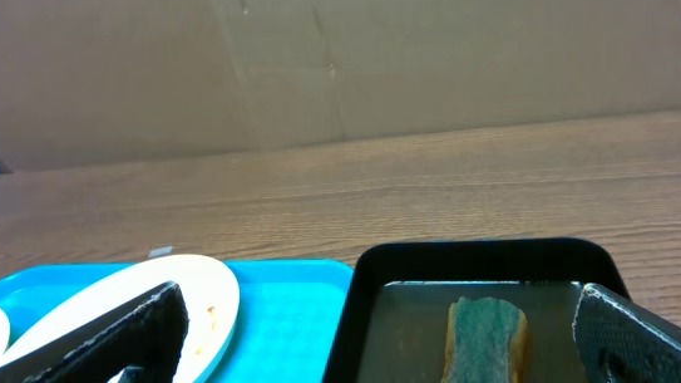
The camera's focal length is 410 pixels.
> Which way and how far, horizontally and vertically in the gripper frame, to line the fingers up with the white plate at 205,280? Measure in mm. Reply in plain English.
In the tool frame, pointing the fingers straight at the white plate at 205,280 calls for a shift of 161 mm left and 187 mm down.
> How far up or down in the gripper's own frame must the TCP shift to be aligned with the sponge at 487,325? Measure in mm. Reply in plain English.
The gripper's vertical error to the sponge at 487,325, expressed in its own frame, is 139 mm down.
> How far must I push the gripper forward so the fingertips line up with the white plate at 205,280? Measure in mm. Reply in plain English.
Projected onto the approach axis, the distance from the fingertips to the white plate at 205,280 comes to 217 mm.
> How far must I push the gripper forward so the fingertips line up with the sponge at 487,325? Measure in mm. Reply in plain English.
Projected onto the approach axis, the distance from the fingertips to the sponge at 487,325 comes to 123 mm.
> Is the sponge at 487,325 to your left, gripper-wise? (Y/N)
N
